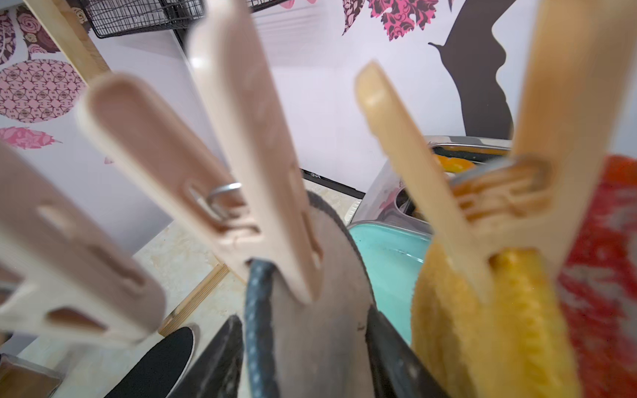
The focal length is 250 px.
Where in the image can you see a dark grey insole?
(335, 247)

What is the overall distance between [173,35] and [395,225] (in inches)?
24.45

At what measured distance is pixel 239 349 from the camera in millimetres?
90

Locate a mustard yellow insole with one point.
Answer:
(478, 337)

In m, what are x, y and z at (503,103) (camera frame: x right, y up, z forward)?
(0.221, 0.109, 0.308)

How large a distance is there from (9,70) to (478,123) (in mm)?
714

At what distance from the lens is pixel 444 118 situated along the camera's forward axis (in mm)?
357

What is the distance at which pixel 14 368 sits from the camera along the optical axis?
32.6cm

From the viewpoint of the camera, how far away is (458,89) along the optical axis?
325 mm

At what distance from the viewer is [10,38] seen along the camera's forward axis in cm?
35.2

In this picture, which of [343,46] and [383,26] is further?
[343,46]

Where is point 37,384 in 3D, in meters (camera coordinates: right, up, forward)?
(-0.406, -0.251, 0.352)

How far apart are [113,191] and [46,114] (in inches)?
6.92

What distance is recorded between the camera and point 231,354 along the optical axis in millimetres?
81

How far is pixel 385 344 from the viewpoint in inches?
3.34

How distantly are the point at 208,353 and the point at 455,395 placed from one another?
0.246 ft

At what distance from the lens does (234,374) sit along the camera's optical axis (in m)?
0.087

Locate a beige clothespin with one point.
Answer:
(264,187)

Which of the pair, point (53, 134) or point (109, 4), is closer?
point (109, 4)

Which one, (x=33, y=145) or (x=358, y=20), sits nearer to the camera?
(x=358, y=20)
